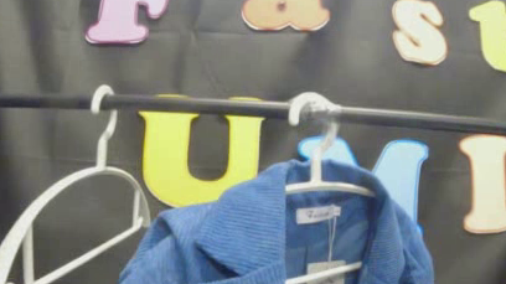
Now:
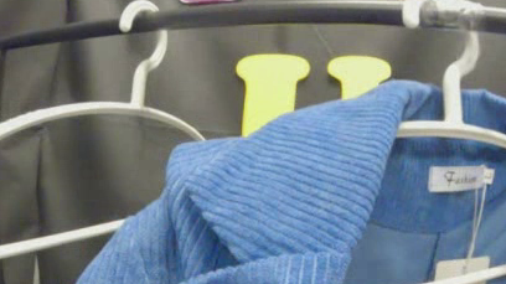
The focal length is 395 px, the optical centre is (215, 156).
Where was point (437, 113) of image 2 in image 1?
[305, 178]
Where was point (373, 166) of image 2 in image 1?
[281, 218]
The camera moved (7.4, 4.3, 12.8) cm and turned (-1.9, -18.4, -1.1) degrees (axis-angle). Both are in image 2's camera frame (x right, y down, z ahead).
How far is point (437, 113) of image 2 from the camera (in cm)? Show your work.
Same point in image 1: (305, 178)
Lens distortion: too large to triangulate
Depth ~ 21.0 cm
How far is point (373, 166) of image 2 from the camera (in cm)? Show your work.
Same point in image 1: (281, 218)
Lens distortion: too large to triangulate
Depth ~ 13.6 cm
